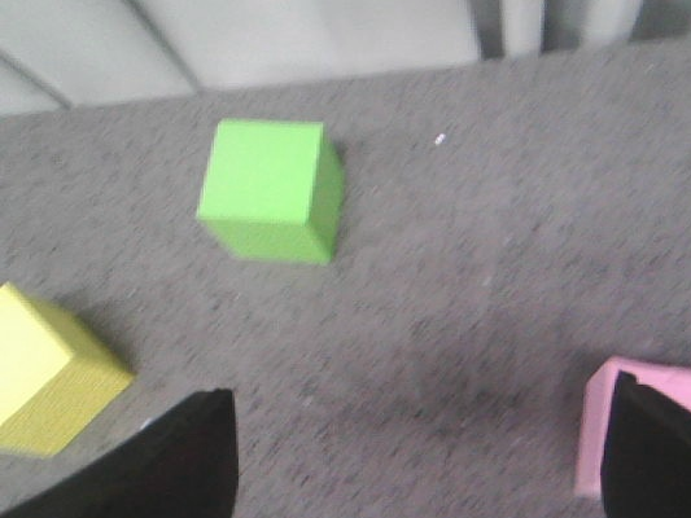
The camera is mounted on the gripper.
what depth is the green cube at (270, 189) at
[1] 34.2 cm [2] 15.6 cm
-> [1]
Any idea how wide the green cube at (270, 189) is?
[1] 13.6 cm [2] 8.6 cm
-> [2]
